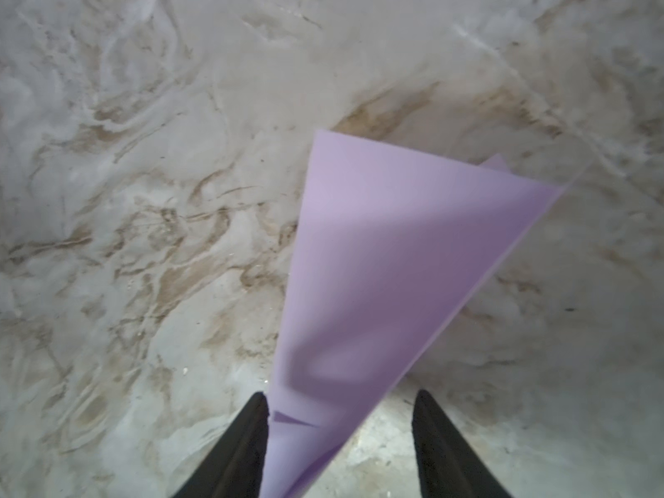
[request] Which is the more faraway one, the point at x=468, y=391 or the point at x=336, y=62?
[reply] point at x=336, y=62
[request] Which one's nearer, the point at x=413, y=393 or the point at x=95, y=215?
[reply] point at x=413, y=393
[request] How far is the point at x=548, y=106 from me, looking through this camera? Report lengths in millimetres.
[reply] 108
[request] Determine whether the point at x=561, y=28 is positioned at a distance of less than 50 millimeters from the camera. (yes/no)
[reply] No.
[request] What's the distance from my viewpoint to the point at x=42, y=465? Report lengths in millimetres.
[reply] 186
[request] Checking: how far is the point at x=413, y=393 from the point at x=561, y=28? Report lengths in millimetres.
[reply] 152
